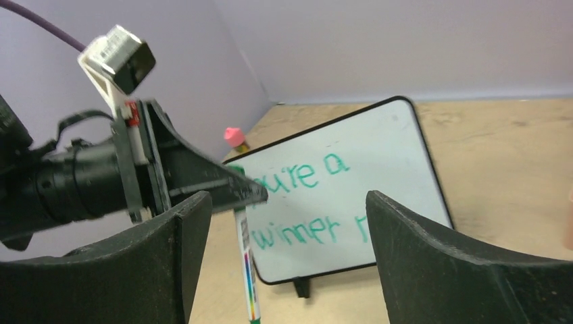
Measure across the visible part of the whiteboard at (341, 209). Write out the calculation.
Real span: about 20.3 cm
Edges: (314, 128), (361, 265)
Apparent span = sqrt((361 - 314)^2 + (265 - 128)^2) = 145 px
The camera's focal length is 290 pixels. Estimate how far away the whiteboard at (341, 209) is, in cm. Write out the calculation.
Distance from the camera = focal length * real span / apparent span = 290 * 20.3 / 145 = 40.6 cm
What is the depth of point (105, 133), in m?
0.686
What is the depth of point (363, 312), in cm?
39.3
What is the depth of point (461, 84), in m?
0.613
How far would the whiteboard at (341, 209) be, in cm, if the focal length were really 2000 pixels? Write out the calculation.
Distance from the camera = focal length * real span / apparent span = 2000 * 20.3 / 145 = 280.0 cm
